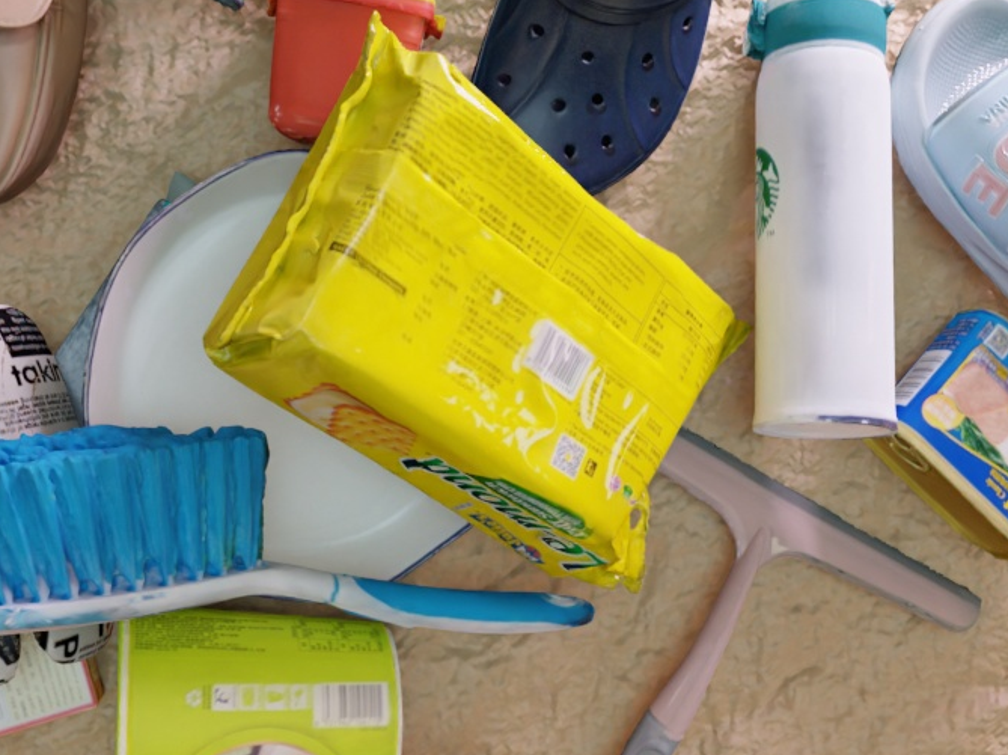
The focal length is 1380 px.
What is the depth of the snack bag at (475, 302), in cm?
60.1
